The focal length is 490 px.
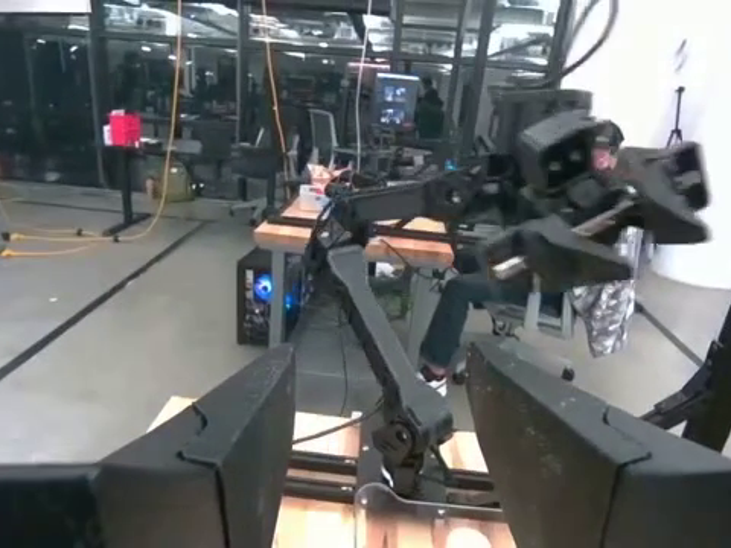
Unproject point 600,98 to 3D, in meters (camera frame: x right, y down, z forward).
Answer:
(1.639, -1.229, 3.509)

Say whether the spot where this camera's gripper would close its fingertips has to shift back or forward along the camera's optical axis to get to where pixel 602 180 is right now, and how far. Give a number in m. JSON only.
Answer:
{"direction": "forward", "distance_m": 0.289}

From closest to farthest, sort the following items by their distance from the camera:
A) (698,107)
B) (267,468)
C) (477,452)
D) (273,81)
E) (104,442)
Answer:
(267,468) < (477,452) < (104,442) < (698,107) < (273,81)

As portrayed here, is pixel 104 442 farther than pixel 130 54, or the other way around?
pixel 130 54

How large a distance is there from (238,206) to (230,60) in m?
1.273

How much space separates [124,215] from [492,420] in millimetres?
4518

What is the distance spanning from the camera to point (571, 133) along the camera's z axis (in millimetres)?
389

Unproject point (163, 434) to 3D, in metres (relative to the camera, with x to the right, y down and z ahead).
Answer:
(-0.027, 0.021, 0.063)

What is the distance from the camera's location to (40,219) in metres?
4.088

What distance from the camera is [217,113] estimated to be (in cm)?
426.7

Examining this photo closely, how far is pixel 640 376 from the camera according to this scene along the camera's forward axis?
256.7cm

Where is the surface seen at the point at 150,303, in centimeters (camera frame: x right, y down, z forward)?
(-133.2, 18.3, 297.8)

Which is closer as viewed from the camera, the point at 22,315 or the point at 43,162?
the point at 22,315

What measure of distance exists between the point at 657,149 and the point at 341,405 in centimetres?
170.9

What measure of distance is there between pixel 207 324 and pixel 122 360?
518 mm

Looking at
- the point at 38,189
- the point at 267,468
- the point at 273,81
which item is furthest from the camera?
the point at 38,189

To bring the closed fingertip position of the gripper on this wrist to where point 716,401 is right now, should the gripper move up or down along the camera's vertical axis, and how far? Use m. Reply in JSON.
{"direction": "down", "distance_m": 0.130}

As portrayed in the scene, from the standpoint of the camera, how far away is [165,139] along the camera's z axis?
4056 mm

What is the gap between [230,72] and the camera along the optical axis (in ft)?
13.606

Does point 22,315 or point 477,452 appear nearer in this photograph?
point 477,452

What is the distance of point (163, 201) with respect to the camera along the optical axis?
14.428ft

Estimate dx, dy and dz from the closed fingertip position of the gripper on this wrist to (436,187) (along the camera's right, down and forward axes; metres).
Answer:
(0.070, -0.112, 0.424)

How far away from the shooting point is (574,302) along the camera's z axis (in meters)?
2.089

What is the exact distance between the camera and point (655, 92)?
3.410 metres

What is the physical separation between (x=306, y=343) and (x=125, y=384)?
86.3 cm

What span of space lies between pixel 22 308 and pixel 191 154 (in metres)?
1.830

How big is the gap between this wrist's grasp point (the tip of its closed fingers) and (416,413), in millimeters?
549
